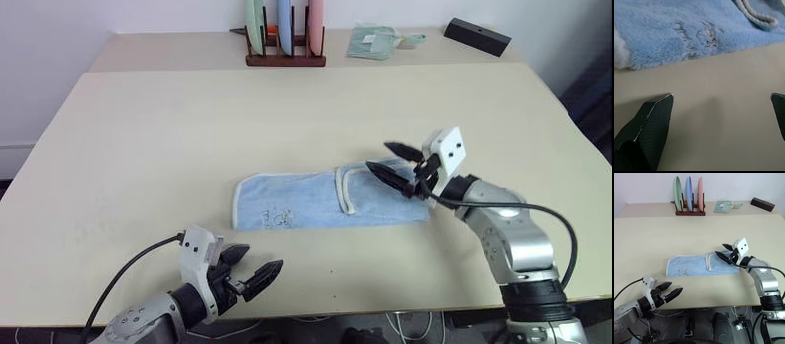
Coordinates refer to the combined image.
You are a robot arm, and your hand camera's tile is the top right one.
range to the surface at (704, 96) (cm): 12.0
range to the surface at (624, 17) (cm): 9.9
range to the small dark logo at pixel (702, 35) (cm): 13.0
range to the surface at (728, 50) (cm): 15.8
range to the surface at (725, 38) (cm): 14.9
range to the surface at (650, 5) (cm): 11.8
